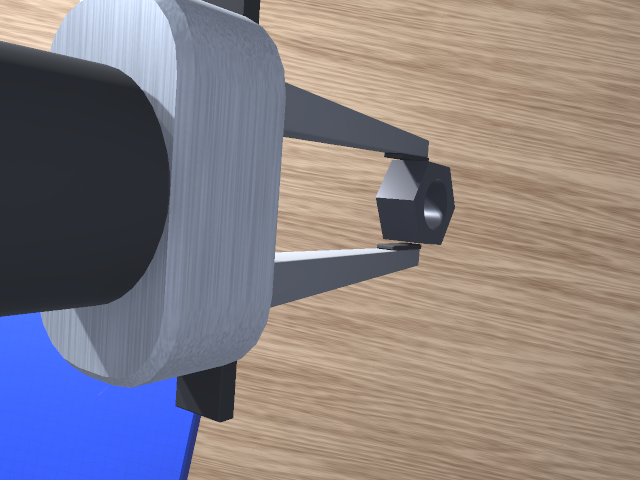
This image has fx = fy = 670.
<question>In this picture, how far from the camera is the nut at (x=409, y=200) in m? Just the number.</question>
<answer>0.253</answer>
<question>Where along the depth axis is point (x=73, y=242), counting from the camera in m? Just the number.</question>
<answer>0.118</answer>
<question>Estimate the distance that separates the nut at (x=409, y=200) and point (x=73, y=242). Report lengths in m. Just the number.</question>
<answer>0.156</answer>
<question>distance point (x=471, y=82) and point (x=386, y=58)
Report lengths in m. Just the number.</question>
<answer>0.159</answer>
